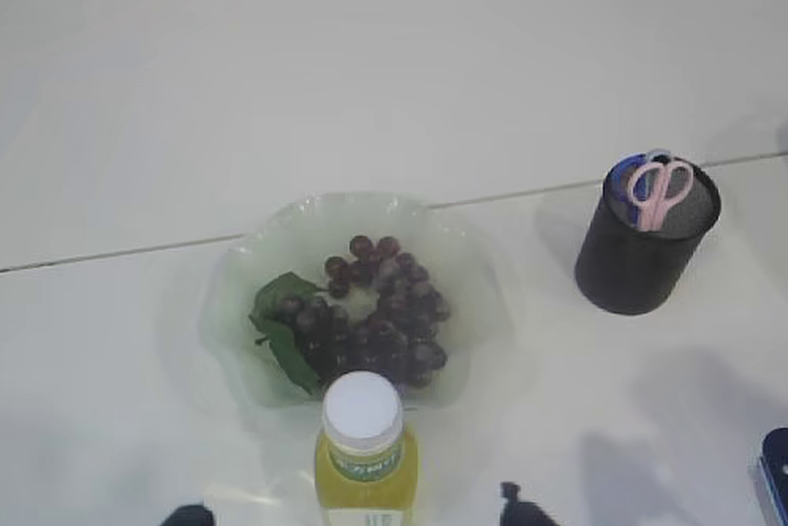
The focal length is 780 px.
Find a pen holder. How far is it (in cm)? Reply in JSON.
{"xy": [628, 270], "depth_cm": 59.4}
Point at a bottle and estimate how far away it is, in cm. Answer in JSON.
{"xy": [367, 452], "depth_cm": 39.5}
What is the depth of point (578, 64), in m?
0.791
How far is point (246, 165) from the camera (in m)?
0.748
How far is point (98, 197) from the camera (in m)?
0.737
